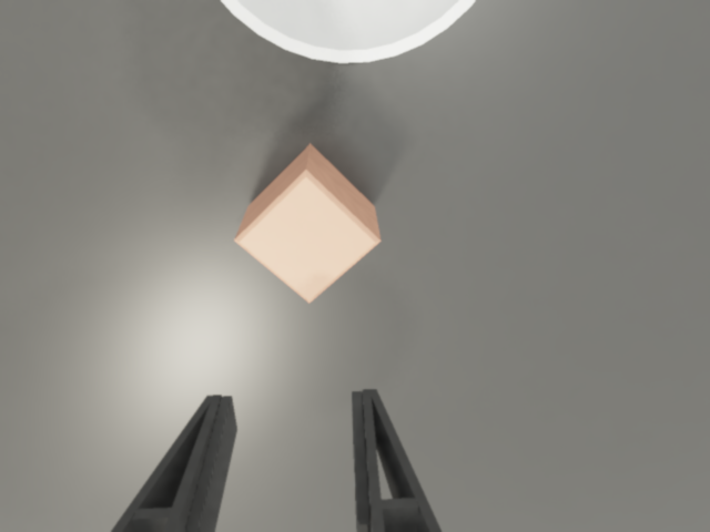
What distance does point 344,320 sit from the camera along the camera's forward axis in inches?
8.46

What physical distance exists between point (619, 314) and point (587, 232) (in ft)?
0.142

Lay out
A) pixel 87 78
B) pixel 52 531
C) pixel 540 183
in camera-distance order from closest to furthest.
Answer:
pixel 87 78 → pixel 540 183 → pixel 52 531

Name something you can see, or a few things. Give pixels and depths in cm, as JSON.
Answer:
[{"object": "cube", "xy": [308, 225], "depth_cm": 16.0}]

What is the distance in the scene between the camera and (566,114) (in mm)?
179

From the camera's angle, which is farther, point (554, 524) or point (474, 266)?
point (554, 524)

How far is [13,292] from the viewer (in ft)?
0.668

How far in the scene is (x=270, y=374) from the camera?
226 mm

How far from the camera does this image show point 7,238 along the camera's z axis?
0.193m

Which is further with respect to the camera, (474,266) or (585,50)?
(474,266)

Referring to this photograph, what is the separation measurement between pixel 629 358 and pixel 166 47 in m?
0.219

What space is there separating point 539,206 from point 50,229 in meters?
0.180

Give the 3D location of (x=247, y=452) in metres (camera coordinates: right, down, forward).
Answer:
(-0.051, 0.088, 0.247)

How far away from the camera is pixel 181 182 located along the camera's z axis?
18.6 cm

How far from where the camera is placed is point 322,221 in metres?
0.159

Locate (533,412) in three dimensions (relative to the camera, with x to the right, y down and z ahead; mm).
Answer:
(82, 68, 242)

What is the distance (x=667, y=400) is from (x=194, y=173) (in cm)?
22.8

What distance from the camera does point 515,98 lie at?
17.6 cm
